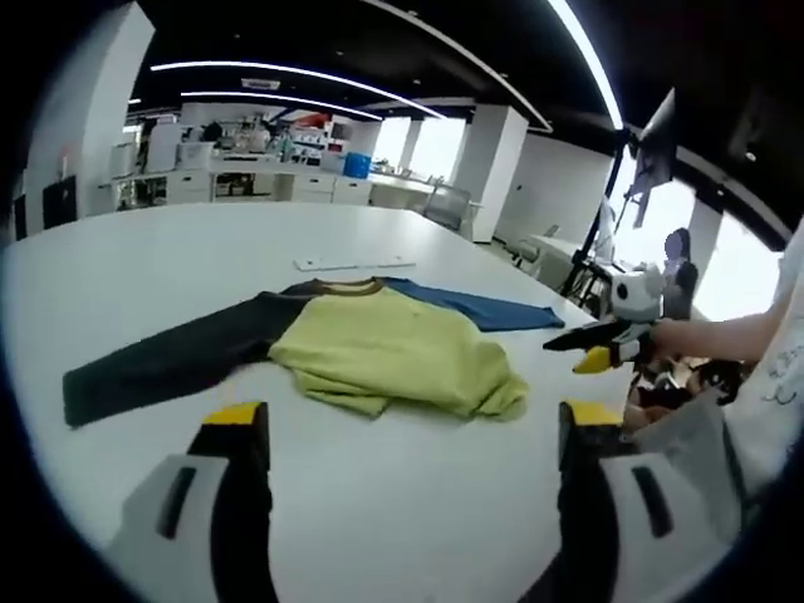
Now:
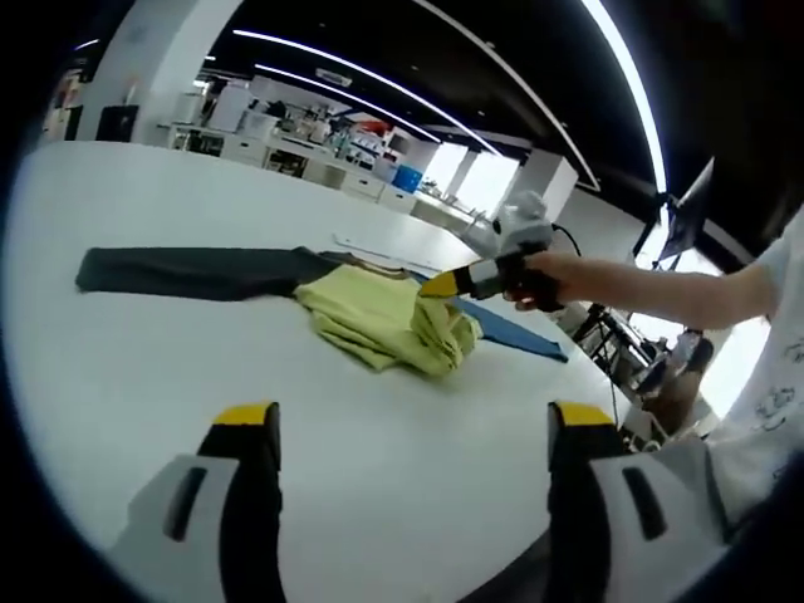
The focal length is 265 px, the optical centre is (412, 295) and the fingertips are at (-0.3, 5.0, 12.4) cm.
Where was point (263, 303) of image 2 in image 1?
[241, 376]
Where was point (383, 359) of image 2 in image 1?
[377, 402]
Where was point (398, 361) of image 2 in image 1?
[393, 397]
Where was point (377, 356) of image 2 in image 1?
[370, 400]
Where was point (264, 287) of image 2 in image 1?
[238, 358]
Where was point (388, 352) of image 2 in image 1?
[380, 392]
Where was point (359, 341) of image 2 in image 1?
[348, 391]
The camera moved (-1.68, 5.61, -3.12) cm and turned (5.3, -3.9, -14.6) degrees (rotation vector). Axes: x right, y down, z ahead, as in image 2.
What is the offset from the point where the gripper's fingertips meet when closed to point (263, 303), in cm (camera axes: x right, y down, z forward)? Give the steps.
Same point in image 1: (241, 376)
Lens distortion: too large to triangulate
Estimated depth ≈ 27.5 cm
Right of the camera ≈ -17.4 cm
Down from the camera ≈ 0.9 cm
From the fingertips = (right, down, depth) - fingertips = (-17.4, 0.9, 27.5) - (-0.3, 5.0, 12.4) = (-17.1, -4.1, 15.1) cm
Between the fingers? no
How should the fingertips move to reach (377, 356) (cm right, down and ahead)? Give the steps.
Same point in image 1: (370, 400)
Lens distortion: too large to triangulate
Estimated depth ≈ 28.7 cm
Right of the camera = (x - centre x) · depth / focal length = (377 - 412) · 28.7 / 265 = -3.8 cm
Down from the camera = (y - centre y) · depth / focal length = (356 - 295) · 28.7 / 265 = 6.6 cm
From the fingertips = (right, down, depth) - fingertips = (-3.8, 6.6, 28.7) - (-0.3, 5.0, 12.4) = (-3.5, 1.6, 16.3) cm
Between the fingers? no
